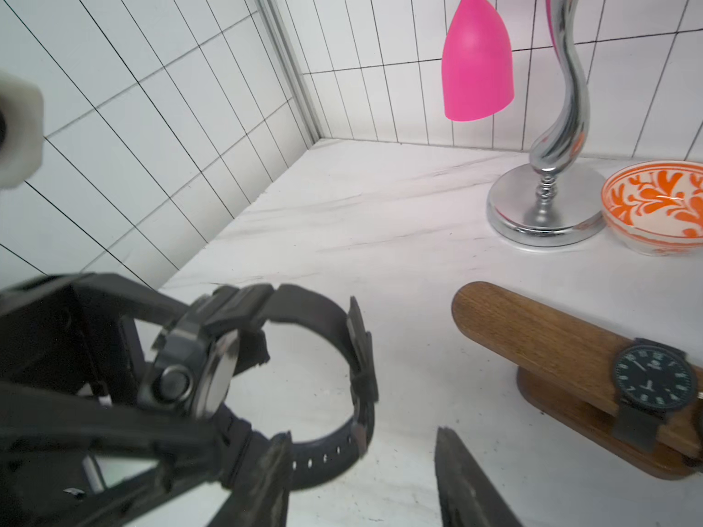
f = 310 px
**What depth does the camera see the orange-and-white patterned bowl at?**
35.7 cm

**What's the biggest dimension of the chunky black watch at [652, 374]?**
6.8 cm

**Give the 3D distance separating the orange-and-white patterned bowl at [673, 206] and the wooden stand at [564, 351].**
26.9 cm

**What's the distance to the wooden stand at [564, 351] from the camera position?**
24.1 cm

